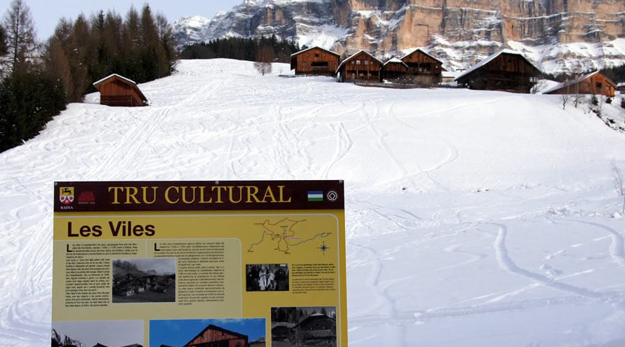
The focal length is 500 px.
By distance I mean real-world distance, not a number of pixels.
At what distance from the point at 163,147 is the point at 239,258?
2145 cm

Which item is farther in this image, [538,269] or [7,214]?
[7,214]

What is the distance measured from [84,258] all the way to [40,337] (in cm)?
420

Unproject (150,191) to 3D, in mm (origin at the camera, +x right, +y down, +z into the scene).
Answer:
(-1405, 154, 4339)

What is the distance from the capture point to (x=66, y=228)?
168 inches

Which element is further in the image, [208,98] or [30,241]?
[208,98]

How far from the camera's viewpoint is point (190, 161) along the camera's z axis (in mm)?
22932

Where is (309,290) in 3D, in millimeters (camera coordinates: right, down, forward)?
(-26, 994, 4272)

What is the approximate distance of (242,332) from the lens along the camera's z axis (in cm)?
422

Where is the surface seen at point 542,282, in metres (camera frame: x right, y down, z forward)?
(3.62, 1.71, 7.83)

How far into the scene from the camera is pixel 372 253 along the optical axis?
1140cm

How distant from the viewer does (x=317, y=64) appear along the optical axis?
6639 cm

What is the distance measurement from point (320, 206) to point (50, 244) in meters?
11.7

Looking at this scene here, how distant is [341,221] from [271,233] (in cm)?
61

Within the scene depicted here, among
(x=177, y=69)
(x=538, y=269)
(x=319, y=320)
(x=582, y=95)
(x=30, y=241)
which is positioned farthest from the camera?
(x=177, y=69)

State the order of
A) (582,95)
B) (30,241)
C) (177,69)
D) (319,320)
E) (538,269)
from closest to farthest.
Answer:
(319,320), (538,269), (30,241), (582,95), (177,69)

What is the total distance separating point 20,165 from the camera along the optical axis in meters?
21.0

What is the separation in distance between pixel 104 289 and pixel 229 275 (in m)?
1.04

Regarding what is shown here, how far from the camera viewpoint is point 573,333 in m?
5.58

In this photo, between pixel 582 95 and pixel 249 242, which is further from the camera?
pixel 582 95

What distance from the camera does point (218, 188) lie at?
438 centimetres

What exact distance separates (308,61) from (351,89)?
22.7 m

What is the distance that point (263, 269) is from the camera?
4.30 metres
